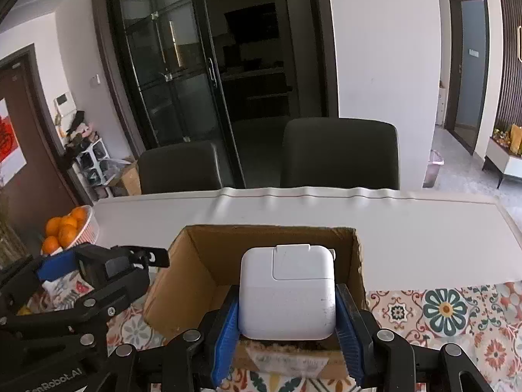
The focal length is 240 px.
[request] A rope from the camera is just long enough to reach the white battery charger at pixel (287, 284). Would it reach the white shipping label at pixel (289, 364) too?
[reply] no
[request] Suppose the white shipping label at pixel (289, 364) and the white battery charger at pixel (287, 284) were shifted, keeping their distances from the camera, so it looked straight through both. Which would be in front, the white shipping label at pixel (289, 364) or the white battery charger at pixel (287, 284)?
[reply] the white battery charger
